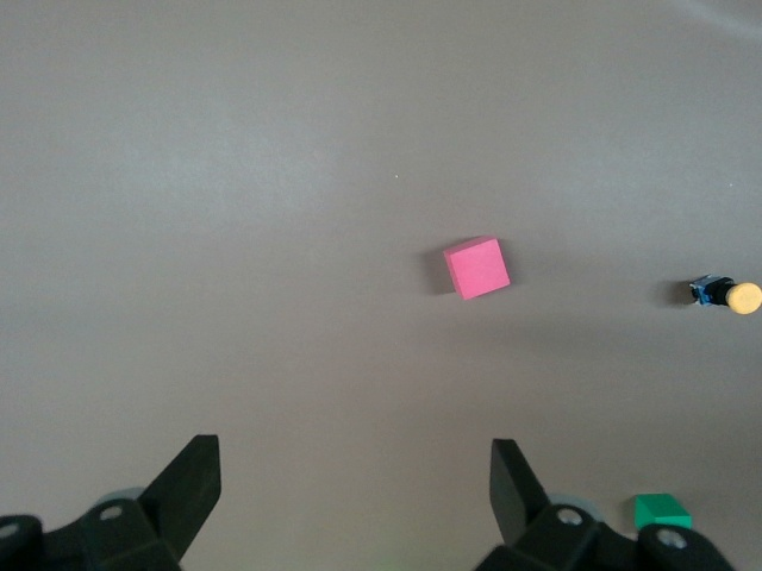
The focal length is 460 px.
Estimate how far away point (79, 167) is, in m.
0.589
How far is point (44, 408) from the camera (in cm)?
64.8
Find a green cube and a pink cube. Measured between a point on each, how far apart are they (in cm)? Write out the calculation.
Green cube: pixel (655, 508), depth ~ 64.0 cm
Pink cube: pixel (474, 262), depth ~ 55.1 cm
Difference across the image ~ 43.5 cm
Depth difference = 64.0 - 55.1 = 8.9 cm
Straight-line distance = sqrt(difference across the image**2 + depth difference**2) = sqrt(43.5**2 + 8.9**2) = 44.4 cm
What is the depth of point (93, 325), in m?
0.626
